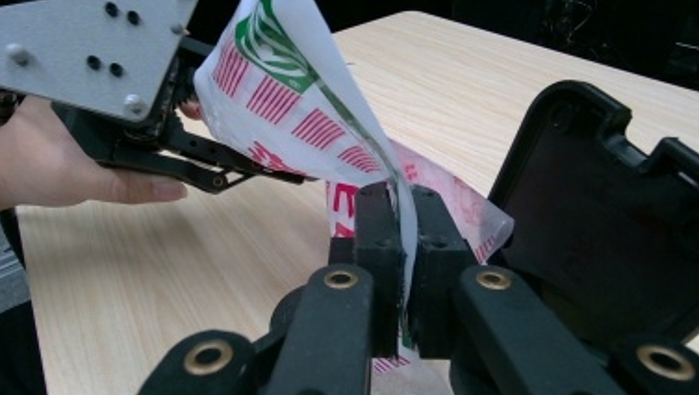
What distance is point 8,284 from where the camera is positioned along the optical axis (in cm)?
114.5

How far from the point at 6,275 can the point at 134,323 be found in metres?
1.26

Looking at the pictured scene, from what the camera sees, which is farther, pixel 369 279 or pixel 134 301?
pixel 134 301

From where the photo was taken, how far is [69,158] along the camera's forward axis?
0.21 metres

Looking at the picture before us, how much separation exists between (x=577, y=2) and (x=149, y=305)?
200.1 centimetres

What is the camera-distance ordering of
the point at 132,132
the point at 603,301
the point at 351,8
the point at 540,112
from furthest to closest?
1. the point at 351,8
2. the point at 132,132
3. the point at 540,112
4. the point at 603,301

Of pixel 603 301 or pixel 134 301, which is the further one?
pixel 134 301

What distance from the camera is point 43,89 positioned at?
0.13m

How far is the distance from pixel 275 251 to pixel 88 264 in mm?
136

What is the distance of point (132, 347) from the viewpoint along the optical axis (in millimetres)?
241

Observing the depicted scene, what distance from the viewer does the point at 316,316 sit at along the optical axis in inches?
2.48

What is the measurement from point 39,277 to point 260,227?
0.510 feet

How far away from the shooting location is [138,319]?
0.26 metres

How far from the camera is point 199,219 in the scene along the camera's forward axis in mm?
320

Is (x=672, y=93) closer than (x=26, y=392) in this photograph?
No

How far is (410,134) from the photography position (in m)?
0.39

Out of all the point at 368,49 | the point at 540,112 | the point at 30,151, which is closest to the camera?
the point at 540,112

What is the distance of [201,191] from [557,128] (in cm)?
29.5

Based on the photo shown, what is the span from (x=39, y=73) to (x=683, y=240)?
18.6 centimetres

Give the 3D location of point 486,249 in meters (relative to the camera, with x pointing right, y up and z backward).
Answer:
(0.046, -0.017, -0.134)

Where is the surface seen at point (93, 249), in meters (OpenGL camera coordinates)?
(-0.191, -0.039, -0.304)

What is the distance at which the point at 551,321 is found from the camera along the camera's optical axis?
2.37 inches

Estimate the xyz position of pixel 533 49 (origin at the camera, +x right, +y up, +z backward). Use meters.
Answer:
(0.244, 0.197, -0.524)
